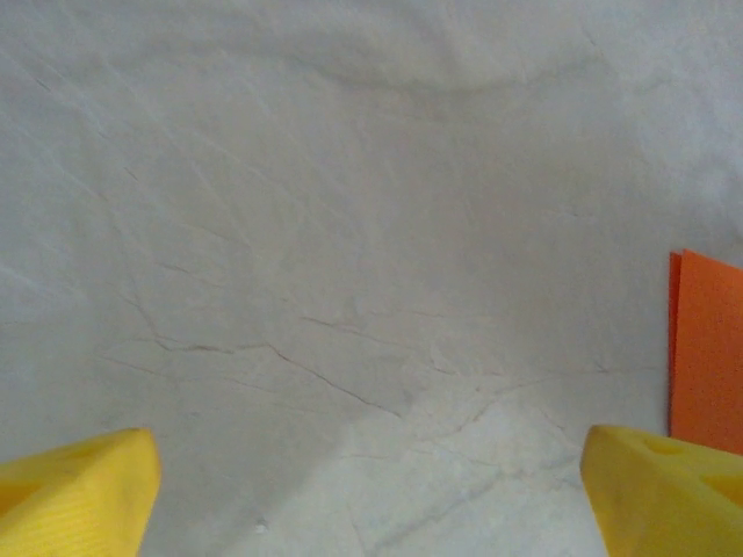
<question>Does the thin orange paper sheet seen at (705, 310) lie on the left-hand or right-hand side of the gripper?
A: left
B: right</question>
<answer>B</answer>
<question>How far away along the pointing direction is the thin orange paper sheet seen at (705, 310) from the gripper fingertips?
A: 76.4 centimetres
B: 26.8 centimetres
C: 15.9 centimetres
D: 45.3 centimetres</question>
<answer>C</answer>
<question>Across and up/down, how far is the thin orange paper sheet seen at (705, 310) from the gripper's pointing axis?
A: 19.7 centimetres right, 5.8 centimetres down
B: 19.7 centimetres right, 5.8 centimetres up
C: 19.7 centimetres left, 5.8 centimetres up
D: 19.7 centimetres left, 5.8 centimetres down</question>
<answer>A</answer>
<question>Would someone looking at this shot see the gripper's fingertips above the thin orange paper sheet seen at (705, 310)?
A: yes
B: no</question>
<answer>B</answer>
